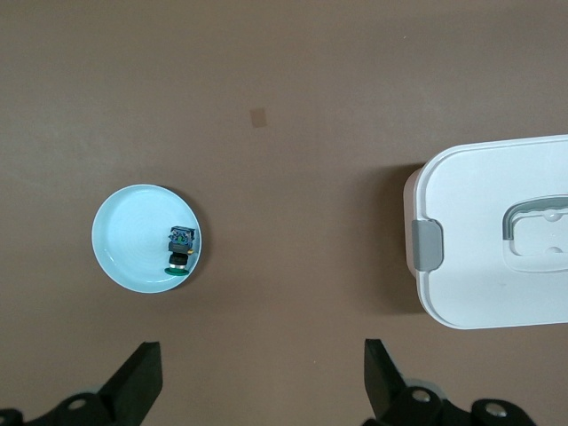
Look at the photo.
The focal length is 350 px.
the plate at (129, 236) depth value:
59.1cm.
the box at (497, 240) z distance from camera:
42.7cm.
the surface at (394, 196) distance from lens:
57.4cm.
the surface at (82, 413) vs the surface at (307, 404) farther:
The surface at (307, 404).
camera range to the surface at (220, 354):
61.5cm.
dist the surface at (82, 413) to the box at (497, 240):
46.2cm.
